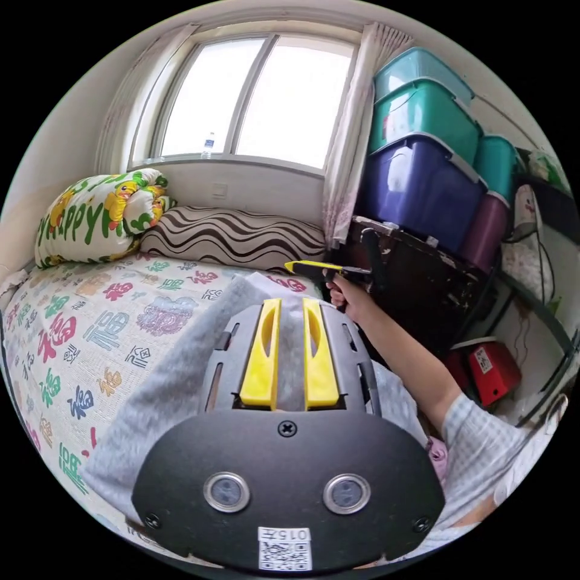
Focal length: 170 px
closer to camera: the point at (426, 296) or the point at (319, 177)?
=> point at (426, 296)
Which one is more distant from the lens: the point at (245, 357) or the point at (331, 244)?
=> point at (331, 244)
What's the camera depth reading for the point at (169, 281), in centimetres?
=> 56.2
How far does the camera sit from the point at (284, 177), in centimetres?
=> 100.1
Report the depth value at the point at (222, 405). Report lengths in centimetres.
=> 5.6
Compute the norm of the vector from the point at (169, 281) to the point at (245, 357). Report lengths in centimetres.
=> 67.2
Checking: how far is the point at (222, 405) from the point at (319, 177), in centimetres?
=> 129.5
